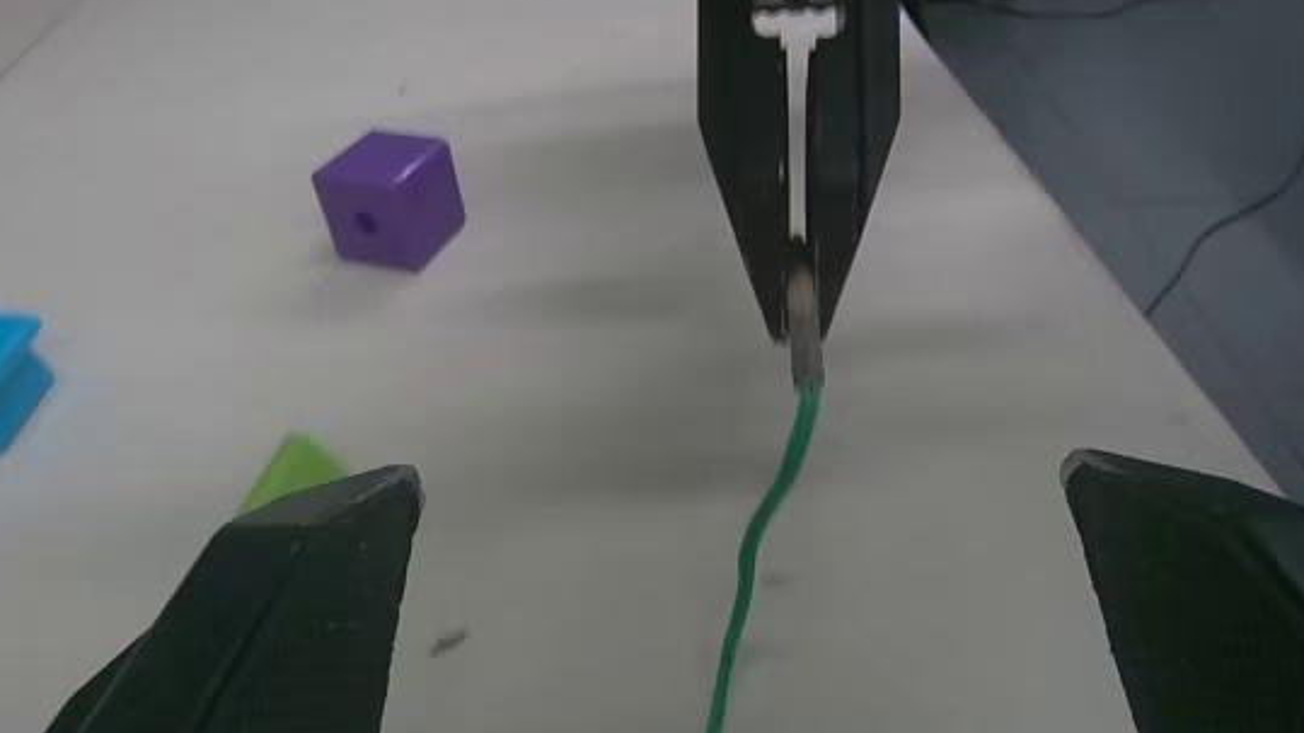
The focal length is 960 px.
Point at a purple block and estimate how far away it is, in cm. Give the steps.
Position in the image: (393, 199)
Endpoints: (371, 135), (416, 270)
Apparent size = sqrt((416 - 371)^2 + (270 - 135)^2) = 142 px
Physical size: about 4.2 cm
Depth = focal length * physical size / apparent size = 960 * 4.2 / 142 = 28.4 cm
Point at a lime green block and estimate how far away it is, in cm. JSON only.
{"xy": [301, 465], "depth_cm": 18.1}
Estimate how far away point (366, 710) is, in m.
0.085
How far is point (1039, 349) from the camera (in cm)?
22.7
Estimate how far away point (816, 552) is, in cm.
18.5
